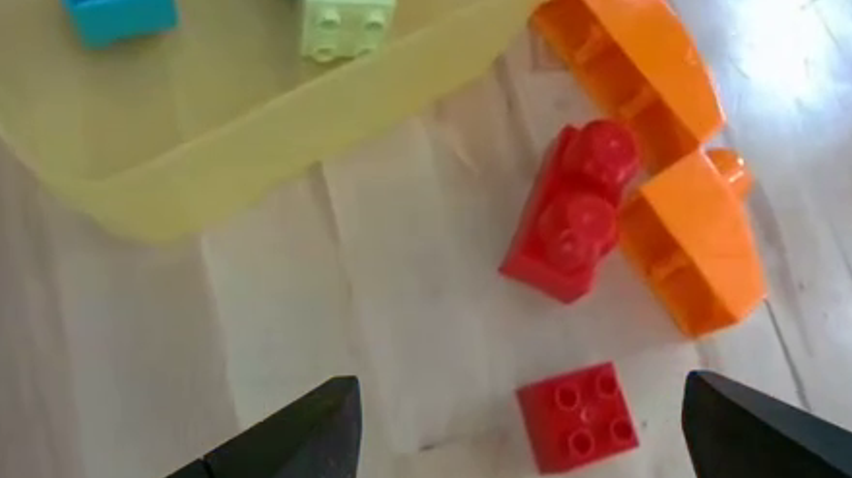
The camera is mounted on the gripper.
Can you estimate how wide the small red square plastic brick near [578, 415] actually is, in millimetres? 35mm or so.
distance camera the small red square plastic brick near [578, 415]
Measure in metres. It's roughly 0.215m from the lens.
